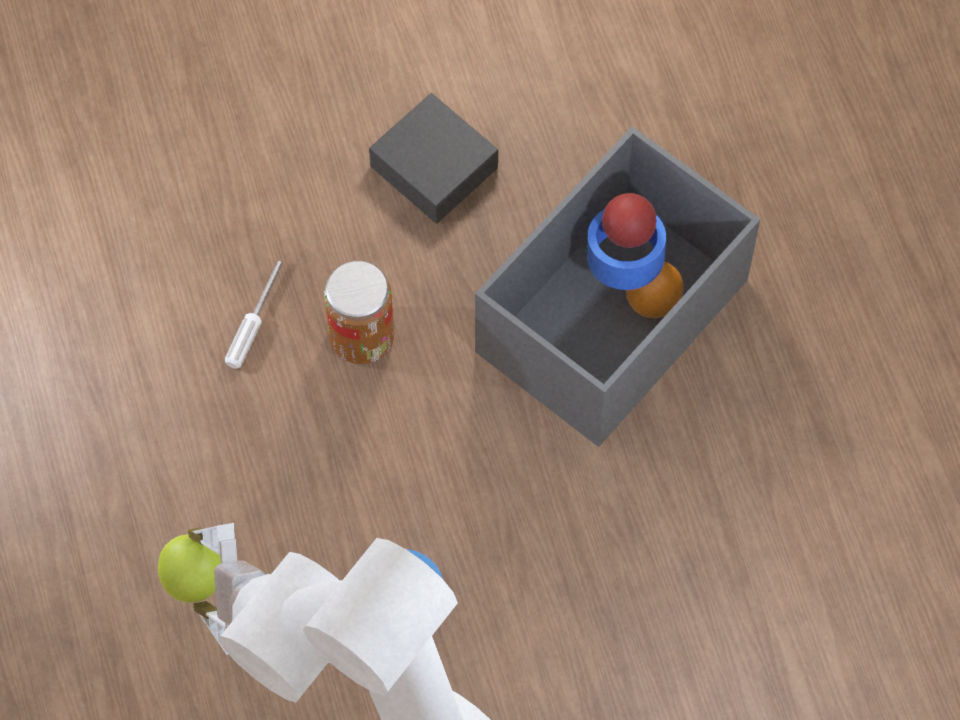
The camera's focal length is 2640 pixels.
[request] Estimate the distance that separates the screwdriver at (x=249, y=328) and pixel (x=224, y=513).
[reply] around 24 cm
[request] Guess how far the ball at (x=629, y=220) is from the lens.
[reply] around 321 cm
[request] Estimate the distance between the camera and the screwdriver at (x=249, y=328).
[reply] around 331 cm
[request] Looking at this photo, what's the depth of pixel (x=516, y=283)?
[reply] around 325 cm
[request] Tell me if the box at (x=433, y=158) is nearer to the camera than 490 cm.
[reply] yes
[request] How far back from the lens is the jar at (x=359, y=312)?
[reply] around 319 cm
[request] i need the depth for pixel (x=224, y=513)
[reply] around 323 cm
